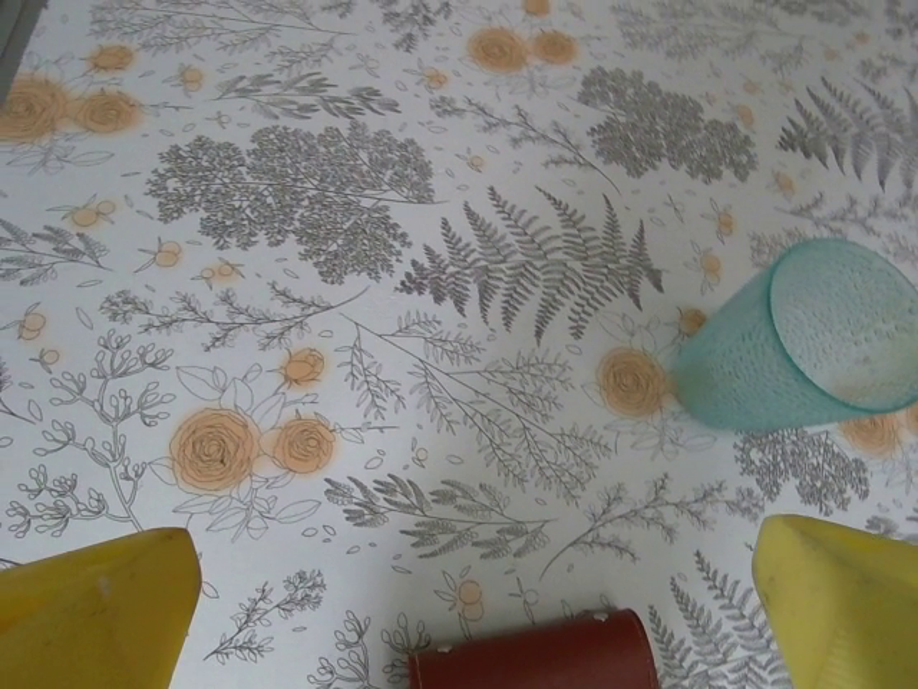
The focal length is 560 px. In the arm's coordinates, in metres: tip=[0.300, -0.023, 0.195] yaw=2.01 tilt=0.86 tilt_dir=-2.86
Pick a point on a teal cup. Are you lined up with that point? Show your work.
Teal cup: pixel (811, 352)
Going straight down, the gripper lands at: (403, 566)
Gap right in the image ≈ 0.190 m
Gap up in the image ≈ 0.093 m
Image right, in the arm's axes = (cos(yaw), sin(yaw)) = (cos(2.01), sin(2.01)) = (-0.425, 0.905)
Image up, in the arm's axes = (-sin(yaw), cos(yaw)) = (-0.905, -0.425)
Move = gap right * image right + gap up * image up = 0.190 * (-0.425, 0.905) + 0.093 * (-0.905, -0.425) = (-0.165, 0.132) m
Goal = tip + move = (0.300, -0.023) + (-0.165, 0.132) = (0.135, 0.109) m
Length of the move = sqrt((-0.165)^2 + 0.132^2) = 0.211 m
Lined up (within 0.02 m)? 0.211 >= 0.02, so no
